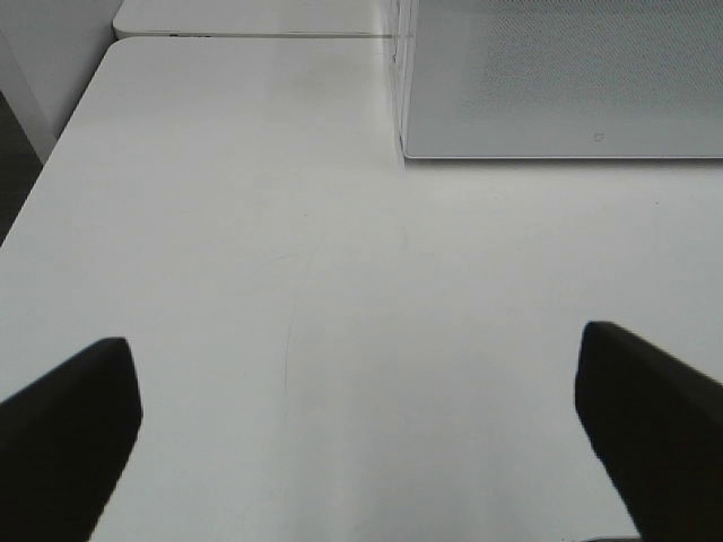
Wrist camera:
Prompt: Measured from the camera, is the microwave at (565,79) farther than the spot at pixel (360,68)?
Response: No.

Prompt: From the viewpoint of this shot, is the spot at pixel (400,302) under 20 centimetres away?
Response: No.

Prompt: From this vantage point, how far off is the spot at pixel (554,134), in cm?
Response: About 54 centimetres.

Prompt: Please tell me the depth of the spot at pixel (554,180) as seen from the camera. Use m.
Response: About 0.55 metres.

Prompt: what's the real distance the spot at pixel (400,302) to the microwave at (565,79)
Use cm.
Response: About 25 centimetres.

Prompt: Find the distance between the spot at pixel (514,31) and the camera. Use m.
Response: About 0.46 metres.

